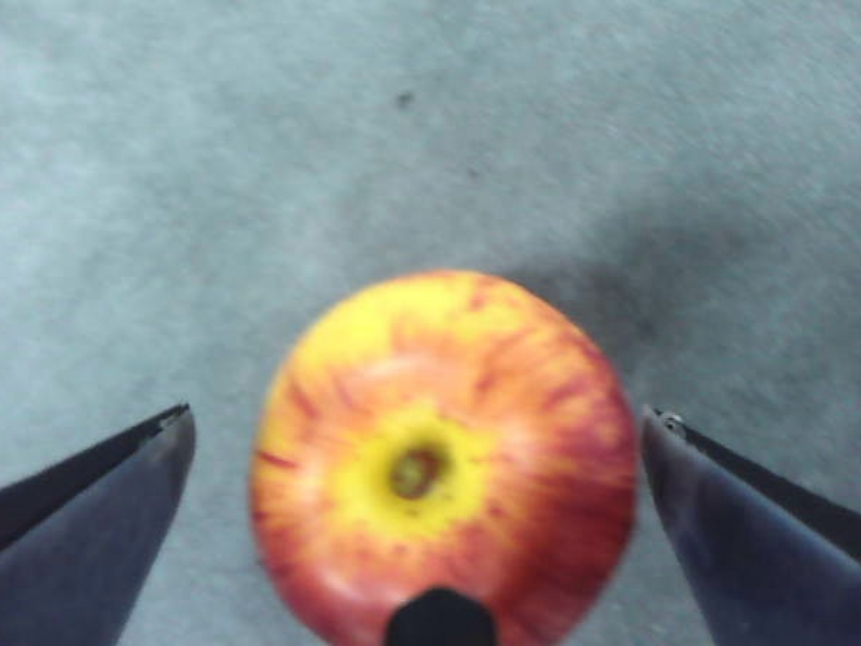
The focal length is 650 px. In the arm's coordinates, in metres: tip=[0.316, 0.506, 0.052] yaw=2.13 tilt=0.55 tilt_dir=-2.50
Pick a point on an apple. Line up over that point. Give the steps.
Apple: at (443, 446)
Going straight down, the gripper lands at: (432, 423)
Error right in the image ~ 0.004 m
Error up in the image ~ -0.004 m
Image right, in the arm's axes = (cos(yaw), sin(yaw)) = (cos(2.13), sin(2.13)) = (-0.531, 0.848)
Image up, in the arm's axes = (-sin(yaw), cos(yaw)) = (-0.848, -0.531)
Move = error right * image right + error up * image up = 0.004 * (-0.531, 0.848) + (-0.004) * (-0.848, -0.531) = (0.001, 0.006) m
Goal = tip + move = (0.316, 0.506) + (0.001, 0.006) = (0.317, 0.512) m
Distance to move = sqrt(0.001**2 + 0.006**2) = 0.006 m
Lined up already (within 0.02 m)? 0.006 < 0.02, so yes
